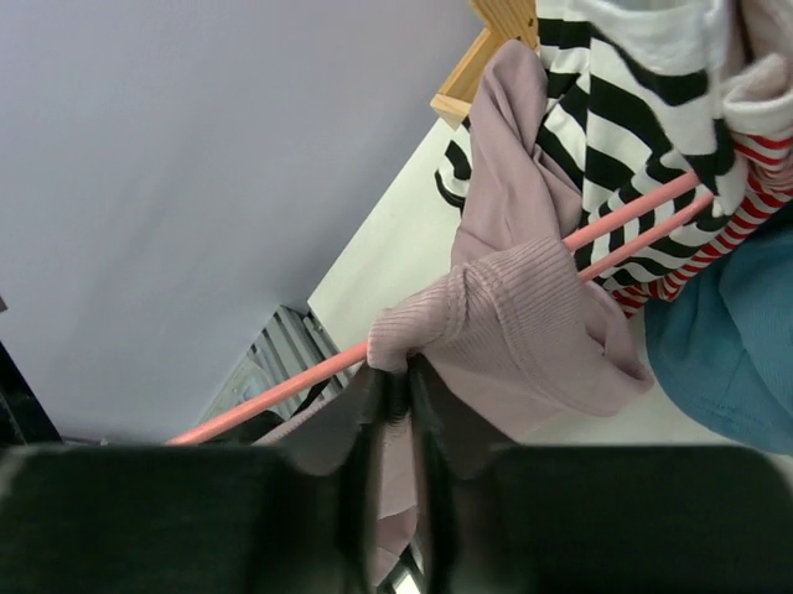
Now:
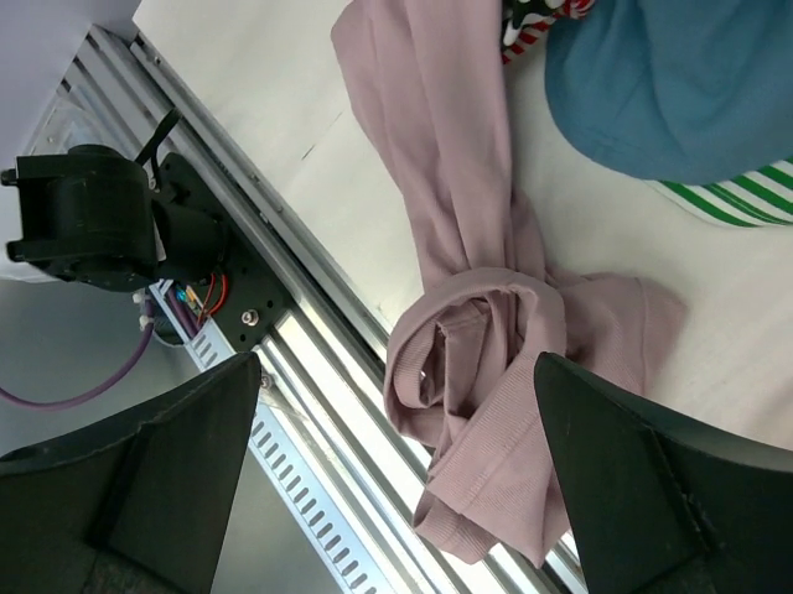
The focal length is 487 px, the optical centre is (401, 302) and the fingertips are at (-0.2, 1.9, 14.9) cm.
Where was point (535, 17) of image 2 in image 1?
[625, 294]
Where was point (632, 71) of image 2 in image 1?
[733, 348]
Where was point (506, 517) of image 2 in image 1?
out of view
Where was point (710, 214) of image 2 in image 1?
out of view
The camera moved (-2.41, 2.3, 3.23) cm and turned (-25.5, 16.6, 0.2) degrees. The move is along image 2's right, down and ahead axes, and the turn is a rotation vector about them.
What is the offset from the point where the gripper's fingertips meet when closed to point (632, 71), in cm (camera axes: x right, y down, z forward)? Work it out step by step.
Match in image 1: (733, 348)
Lens distortion: small
Without the rotation = (733, 348) rotated by (25.5, -16.6, -0.2) degrees = (567, 131)
Parallax in x = 567 − 632 = -65 px
Pixels from centre = 567 − 401 = 166 px
Depth = (focal length × move right − pixels from centre × move ahead) ÷ parallax = (487 × (-2.41) − 166 × 3.23) ÷ (-65) = (-1173.67 − 536.18) ÷ (-65) = -1709.85 ÷ (-65) = 26.3 cm
Right of the camera ≈ 12.7 cm
Down from the camera ≈ -12.7 cm
From the fingertips = (right, down, depth) − fingertips = (12.7, -12.7, 26.3) − (-0.2, 1.9, 14.9) = (12.9, -14.6, 11.4) cm
Between the fingers? no
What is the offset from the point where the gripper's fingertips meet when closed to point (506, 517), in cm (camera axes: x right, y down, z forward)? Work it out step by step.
Match in image 1: out of view, so can't triangulate
Depth by eye ≈ 27.3 cm
Right of the camera = (x − centre x) × depth ÷ focal length = (506 − 401) × 27.3 ÷ 487 = 5.9 cm
Down from the camera = (y − centre y) × depth ÷ focal length = (517 − 302) × 27.3 ÷ 487 = 12.1 cm
From the fingertips = (right, down, depth) − fingertips = (5.9, 12.1, 27.3) − (-0.2, 1.9, 14.9) = (6.1, 10.2, 12.4) cm
Between the fingers? no
